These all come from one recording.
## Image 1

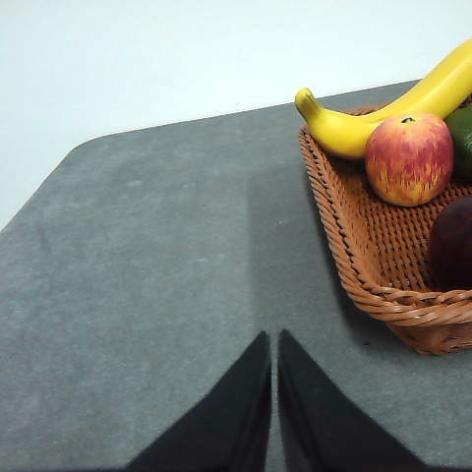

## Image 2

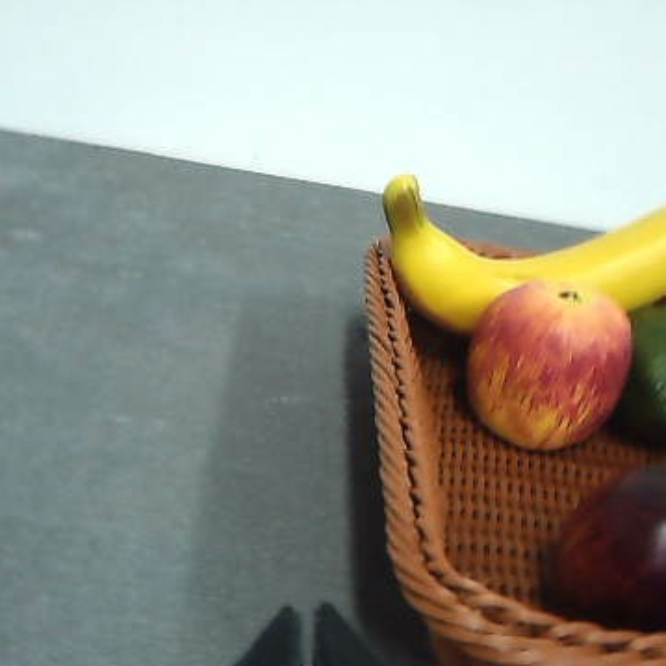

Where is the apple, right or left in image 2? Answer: right
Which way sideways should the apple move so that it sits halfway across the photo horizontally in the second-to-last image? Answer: left
